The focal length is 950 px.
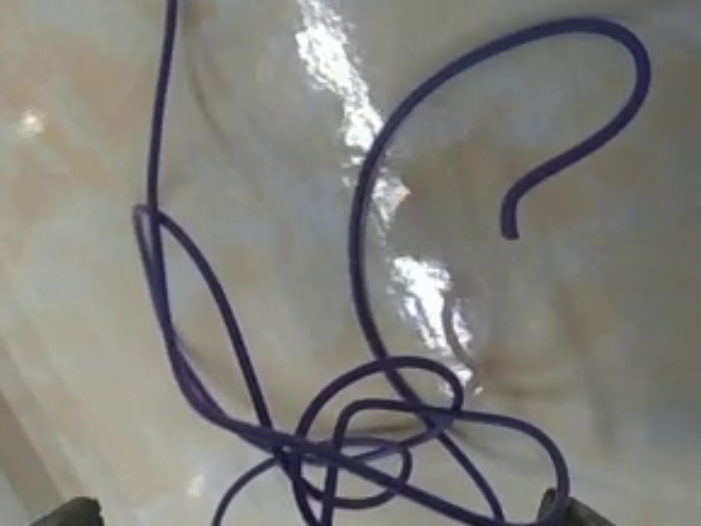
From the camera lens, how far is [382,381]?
17.8 centimetres

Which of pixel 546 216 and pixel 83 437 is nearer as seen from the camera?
pixel 546 216

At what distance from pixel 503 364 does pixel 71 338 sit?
0.343ft

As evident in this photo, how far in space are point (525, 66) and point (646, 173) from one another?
0.023m

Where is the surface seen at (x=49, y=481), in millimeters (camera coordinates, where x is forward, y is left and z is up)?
(249, 81, -59)

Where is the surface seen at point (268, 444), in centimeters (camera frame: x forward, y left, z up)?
(20.1, 1.8, -3.9)

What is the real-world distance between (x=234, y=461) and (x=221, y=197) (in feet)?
0.213

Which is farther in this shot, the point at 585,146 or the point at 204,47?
the point at 204,47

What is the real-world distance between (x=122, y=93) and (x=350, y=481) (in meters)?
0.088

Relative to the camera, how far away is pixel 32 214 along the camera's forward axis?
0.204 meters

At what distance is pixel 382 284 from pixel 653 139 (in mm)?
54

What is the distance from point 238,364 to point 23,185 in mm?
59

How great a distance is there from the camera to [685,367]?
0.484 ft

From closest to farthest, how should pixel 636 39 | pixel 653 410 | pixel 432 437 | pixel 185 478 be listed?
pixel 636 39
pixel 653 410
pixel 432 437
pixel 185 478

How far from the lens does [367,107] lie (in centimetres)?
15.5

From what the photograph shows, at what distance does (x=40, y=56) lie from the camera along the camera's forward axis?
183mm

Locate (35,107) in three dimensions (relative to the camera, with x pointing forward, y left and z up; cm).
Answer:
(19.0, 6.2, 3.0)

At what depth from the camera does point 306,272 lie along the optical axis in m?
0.176

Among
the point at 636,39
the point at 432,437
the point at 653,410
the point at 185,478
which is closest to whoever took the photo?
the point at 636,39

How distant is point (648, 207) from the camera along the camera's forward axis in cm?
14.0

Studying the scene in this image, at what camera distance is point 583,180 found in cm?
14.3

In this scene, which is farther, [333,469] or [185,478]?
[185,478]

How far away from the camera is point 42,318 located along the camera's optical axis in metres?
0.218
